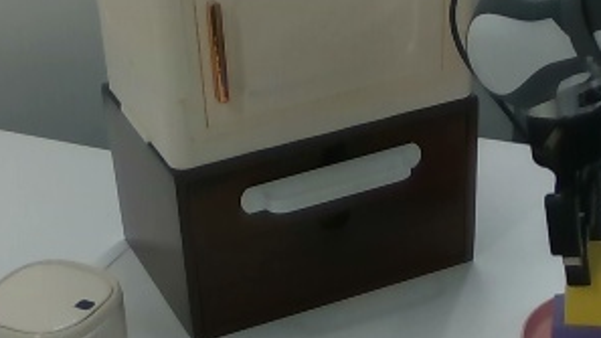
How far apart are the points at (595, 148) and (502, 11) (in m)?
0.220
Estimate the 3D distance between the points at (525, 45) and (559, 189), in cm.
23.1
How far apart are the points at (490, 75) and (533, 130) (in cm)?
17.1
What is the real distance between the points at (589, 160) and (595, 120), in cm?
3.7
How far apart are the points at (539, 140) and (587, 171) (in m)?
0.060
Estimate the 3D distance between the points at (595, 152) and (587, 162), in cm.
1.1
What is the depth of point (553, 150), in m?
1.115
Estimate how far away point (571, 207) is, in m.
1.098
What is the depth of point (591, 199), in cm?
113.1
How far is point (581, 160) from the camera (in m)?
1.110
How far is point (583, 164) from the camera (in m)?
1.112
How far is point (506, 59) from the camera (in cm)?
94.9
